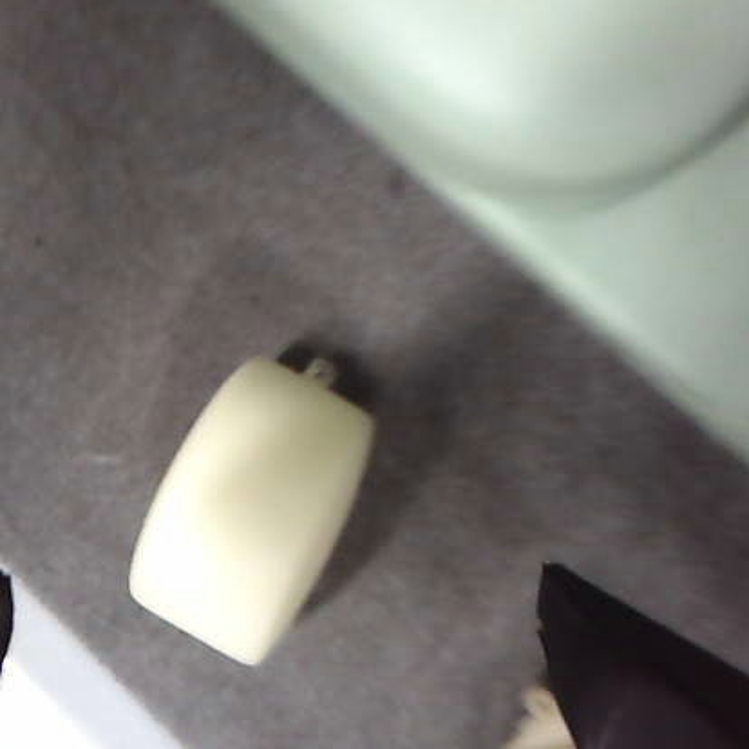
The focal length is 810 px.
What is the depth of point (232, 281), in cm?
19.6
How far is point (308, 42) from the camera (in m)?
0.116
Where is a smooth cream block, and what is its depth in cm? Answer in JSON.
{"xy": [257, 487], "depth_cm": 15.9}
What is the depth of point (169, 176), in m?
0.198
